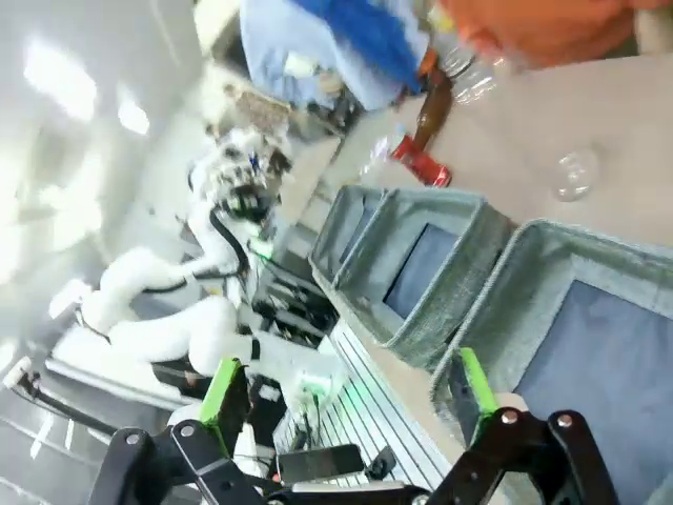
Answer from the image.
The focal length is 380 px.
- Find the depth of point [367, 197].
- 92.2 cm
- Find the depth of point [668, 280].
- 23.3 cm
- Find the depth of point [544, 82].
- 53.4 cm
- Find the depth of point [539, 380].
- 34.2 cm
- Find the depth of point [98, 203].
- 367.8 cm
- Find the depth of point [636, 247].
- 22.9 cm
